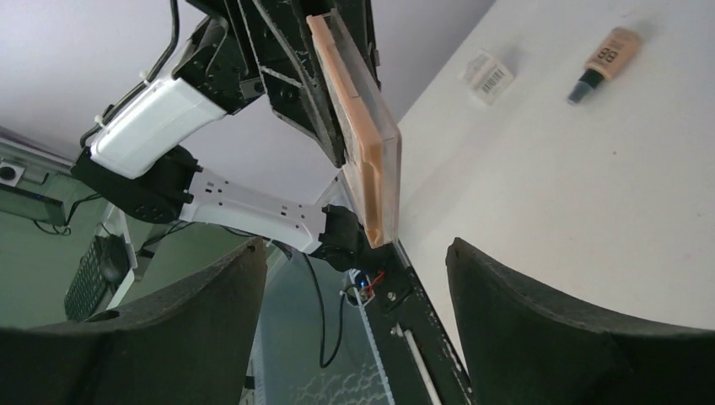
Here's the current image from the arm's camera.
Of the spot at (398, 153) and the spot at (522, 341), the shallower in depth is the spot at (522, 341).
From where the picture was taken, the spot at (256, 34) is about 17.3 centimetres away.
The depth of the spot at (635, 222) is 36.6 centimetres.
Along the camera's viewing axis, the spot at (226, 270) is 10.5 centimetres out.
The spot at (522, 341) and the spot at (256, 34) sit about 16.9 centimetres from each other.
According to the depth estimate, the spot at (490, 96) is 57.7 centimetres from the camera.
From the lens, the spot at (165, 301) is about 8.3 centimetres away.
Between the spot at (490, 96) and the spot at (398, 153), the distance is 53.7 centimetres.
